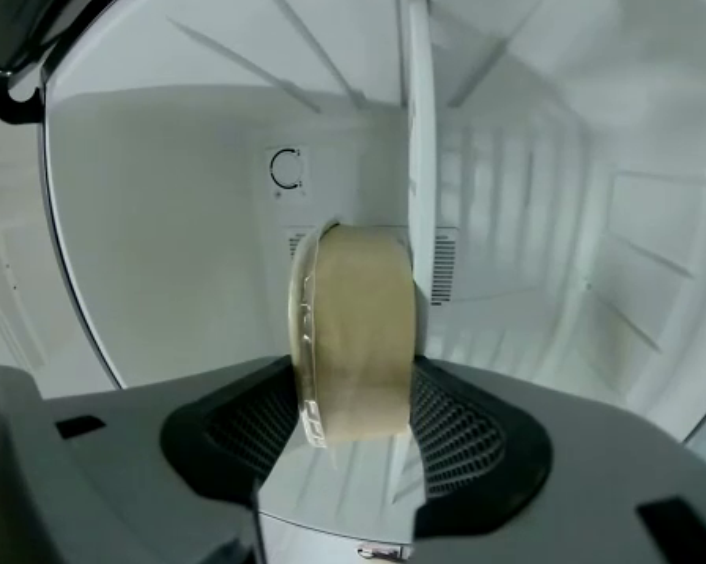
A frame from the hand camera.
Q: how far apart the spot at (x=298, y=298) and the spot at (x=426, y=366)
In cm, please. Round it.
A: 5 cm
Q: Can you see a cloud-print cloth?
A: No
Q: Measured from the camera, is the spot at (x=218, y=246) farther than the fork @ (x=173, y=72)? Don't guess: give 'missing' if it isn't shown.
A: missing
